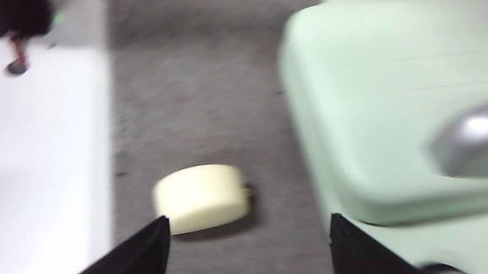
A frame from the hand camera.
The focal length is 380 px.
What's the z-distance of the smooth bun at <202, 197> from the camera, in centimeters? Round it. The smooth bun at <202, 197> has a depth from the camera of 25 cm.
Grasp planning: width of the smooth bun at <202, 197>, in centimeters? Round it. Side to side, the width of the smooth bun at <202, 197> is about 5 cm.
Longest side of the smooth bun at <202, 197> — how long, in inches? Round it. The real-world length of the smooth bun at <202, 197> comes to approximately 3 in.
